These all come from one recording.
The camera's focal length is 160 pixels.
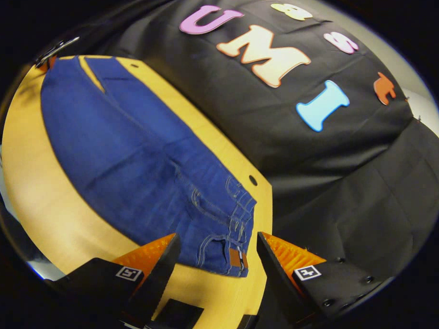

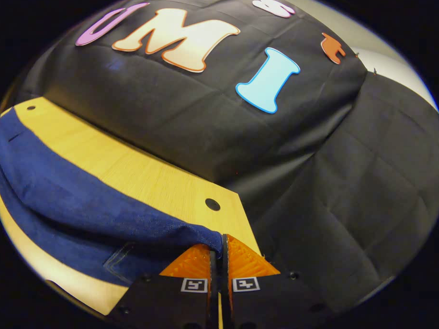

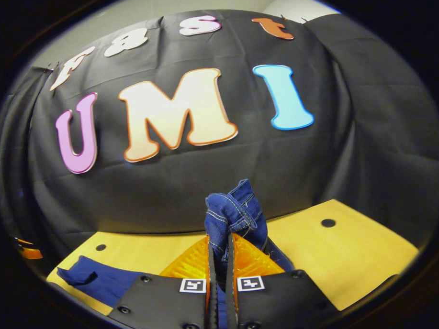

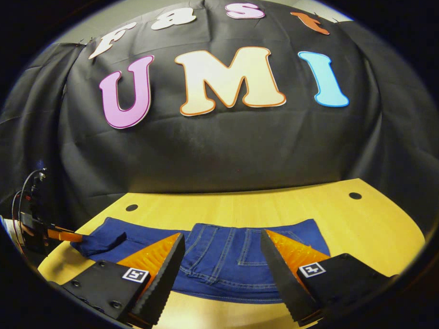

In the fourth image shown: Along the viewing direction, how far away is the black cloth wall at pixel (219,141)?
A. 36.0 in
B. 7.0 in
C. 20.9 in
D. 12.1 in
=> C
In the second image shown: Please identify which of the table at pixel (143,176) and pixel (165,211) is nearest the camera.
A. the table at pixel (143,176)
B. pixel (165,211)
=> B
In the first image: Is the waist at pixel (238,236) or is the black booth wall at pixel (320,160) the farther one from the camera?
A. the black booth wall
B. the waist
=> A
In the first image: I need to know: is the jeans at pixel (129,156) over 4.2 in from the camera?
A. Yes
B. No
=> A
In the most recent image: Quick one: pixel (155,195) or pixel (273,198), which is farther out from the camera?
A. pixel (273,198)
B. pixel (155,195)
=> B
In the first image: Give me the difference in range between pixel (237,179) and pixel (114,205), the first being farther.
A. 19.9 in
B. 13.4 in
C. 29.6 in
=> B
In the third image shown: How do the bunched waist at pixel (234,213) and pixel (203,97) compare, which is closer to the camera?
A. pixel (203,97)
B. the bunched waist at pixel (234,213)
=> B
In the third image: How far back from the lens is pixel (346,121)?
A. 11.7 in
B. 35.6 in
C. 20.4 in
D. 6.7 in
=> C
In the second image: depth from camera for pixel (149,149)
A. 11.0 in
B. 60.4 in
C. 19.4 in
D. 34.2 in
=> C
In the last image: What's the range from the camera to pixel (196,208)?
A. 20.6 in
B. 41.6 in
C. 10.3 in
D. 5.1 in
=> A
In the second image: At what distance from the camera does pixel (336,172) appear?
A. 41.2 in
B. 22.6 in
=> B
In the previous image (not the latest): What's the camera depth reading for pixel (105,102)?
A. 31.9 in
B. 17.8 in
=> B
